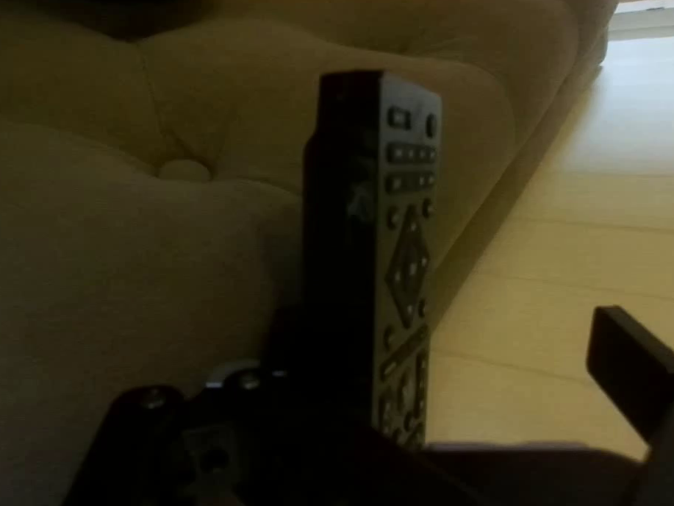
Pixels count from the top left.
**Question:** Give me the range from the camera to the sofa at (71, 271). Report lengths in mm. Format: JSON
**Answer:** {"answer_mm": 142}

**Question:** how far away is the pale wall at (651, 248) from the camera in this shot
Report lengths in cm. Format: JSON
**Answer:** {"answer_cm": 38.2}

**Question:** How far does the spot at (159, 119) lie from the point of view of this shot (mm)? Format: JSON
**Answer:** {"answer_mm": 235}

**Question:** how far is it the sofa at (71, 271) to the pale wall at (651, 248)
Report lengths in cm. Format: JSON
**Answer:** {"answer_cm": 37.9}

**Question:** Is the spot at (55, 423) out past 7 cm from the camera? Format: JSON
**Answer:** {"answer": true}

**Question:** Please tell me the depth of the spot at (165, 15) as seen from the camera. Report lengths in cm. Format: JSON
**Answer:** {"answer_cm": 31.5}

